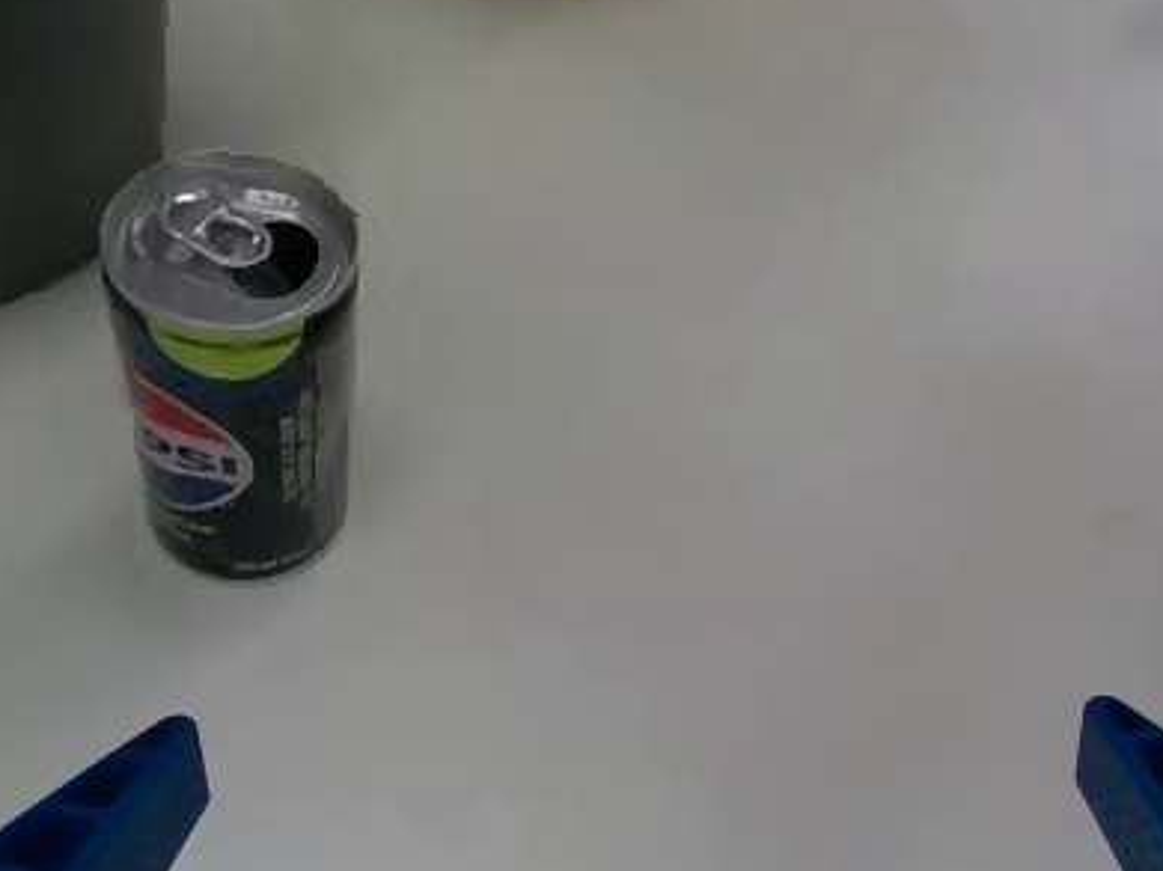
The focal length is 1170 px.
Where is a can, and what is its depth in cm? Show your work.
Location: (233, 319)
Edges: (126, 365), (352, 365)
Apparent size = 352 - 126 = 226 px
Physical size: about 4.8 cm
Distance = focal length * physical size / apparent size = 1170 * 4.8 / 226 = 24.8 cm
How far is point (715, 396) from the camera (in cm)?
38.9
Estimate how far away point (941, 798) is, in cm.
32.1
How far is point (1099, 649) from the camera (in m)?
0.36
